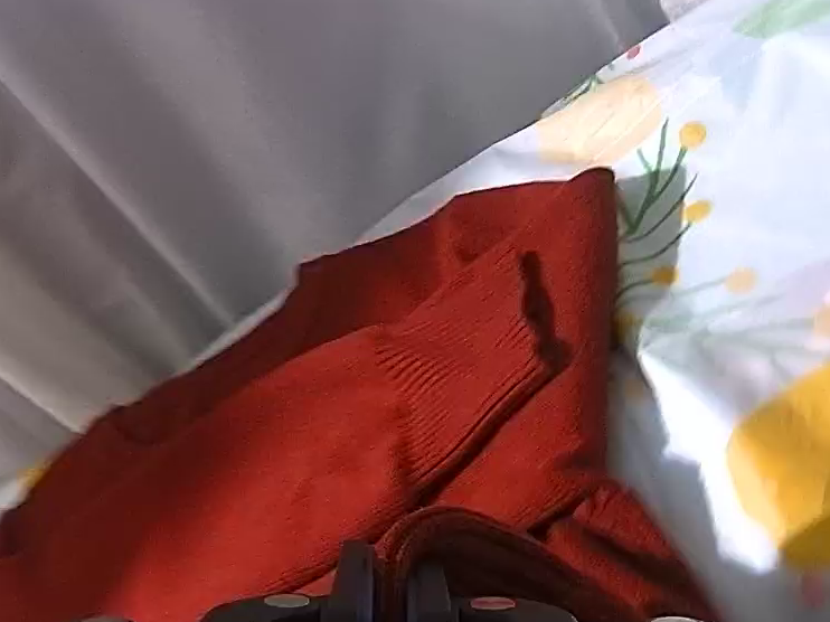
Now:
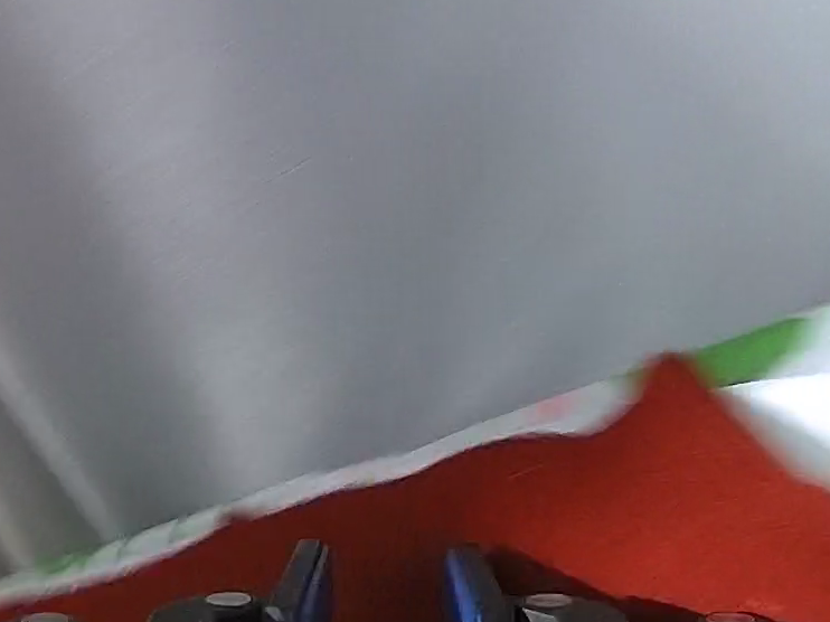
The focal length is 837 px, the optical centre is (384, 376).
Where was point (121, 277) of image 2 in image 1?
[218, 182]
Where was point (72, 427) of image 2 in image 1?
[205, 272]
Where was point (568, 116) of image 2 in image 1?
[408, 52]
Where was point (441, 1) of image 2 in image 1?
[334, 19]
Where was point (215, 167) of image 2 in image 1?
[253, 118]
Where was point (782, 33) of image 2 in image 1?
out of view
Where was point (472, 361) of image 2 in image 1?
[401, 180]
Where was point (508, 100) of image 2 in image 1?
[377, 53]
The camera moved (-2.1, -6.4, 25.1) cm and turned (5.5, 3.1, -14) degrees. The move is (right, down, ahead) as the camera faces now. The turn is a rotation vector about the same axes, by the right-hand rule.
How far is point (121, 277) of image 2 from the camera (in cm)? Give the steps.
Same point in image 1: (218, 182)
Lens distortion: too large to triangulate
Estimated depth ≈ 24.0 cm
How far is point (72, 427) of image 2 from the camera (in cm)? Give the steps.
Same point in image 1: (205, 272)
Lens distortion: too large to triangulate
Estimated depth ≈ 27.5 cm
